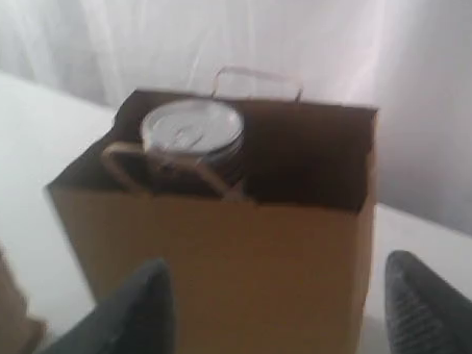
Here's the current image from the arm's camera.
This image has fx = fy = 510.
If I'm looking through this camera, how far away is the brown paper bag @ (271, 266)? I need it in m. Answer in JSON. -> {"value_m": 0.343}
